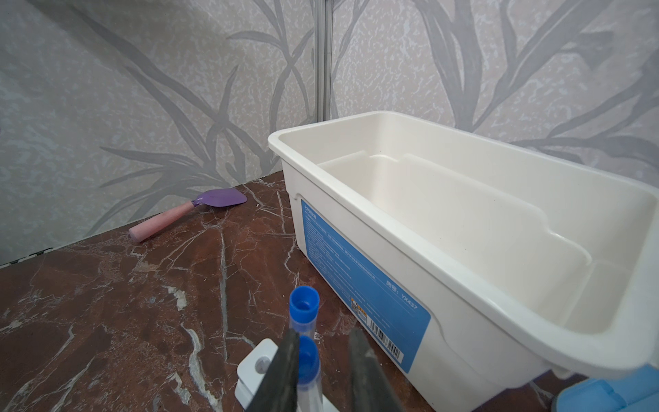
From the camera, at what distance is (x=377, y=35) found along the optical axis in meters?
0.507

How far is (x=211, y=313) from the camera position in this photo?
0.964 feet

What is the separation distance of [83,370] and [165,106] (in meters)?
0.420

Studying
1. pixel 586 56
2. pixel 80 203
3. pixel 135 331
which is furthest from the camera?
pixel 80 203

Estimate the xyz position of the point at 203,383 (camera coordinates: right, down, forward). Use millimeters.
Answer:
(-119, 167, 234)

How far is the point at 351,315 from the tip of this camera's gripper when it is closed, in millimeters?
218

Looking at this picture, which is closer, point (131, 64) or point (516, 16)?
point (516, 16)

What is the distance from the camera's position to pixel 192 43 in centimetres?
45.0

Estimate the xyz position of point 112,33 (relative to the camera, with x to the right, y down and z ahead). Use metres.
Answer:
(-0.342, -0.267, 0.380)

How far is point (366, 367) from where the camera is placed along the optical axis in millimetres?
71

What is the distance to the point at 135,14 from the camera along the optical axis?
38.8cm

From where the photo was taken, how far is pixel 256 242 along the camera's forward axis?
0.394 m

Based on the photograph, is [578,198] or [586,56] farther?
[586,56]

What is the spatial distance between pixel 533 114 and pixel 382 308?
383mm

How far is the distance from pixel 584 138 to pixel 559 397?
321 millimetres

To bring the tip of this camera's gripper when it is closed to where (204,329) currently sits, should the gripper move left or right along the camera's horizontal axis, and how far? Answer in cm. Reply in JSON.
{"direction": "left", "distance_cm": 13.8}

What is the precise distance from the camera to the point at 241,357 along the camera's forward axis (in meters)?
0.254

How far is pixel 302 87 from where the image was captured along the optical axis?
636 millimetres

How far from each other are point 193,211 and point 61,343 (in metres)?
0.245

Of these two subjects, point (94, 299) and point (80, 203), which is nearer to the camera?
point (94, 299)

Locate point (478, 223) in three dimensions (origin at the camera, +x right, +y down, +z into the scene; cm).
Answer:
(21.6, 2.1, 31.8)

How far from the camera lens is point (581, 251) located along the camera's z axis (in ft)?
0.776

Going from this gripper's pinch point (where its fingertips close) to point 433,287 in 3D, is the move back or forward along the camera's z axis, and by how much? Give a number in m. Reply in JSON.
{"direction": "forward", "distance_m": 0.059}

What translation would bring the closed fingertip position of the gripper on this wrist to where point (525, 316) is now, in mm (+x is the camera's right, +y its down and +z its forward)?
(95, -4, 12)

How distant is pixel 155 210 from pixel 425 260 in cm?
59.0

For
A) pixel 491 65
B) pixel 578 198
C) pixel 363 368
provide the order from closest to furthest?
pixel 363 368, pixel 578 198, pixel 491 65

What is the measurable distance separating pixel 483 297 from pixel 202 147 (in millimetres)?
581
